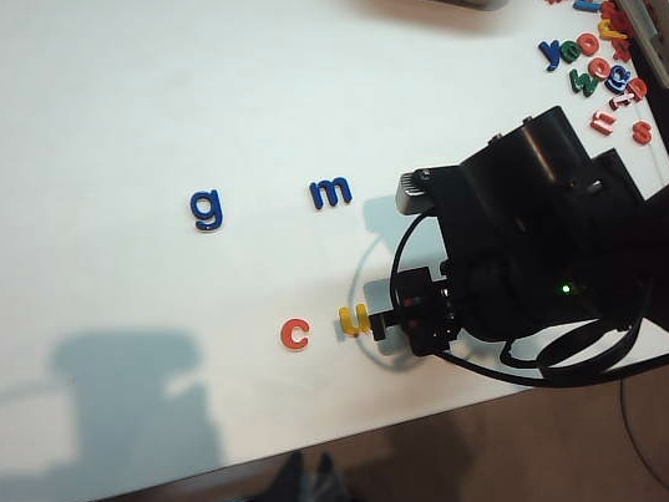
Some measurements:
Comparing the spot at 400,45 with the spot at 555,141, the object at greater depth is the spot at 400,45.
The camera is separated from the spot at 185,424 by 418 mm.
Along the camera's viewing axis, the spot at 249,209 is 471 mm out.
A straight line from the spot at 61,26 to the spot at 400,45 would be 297 mm long.
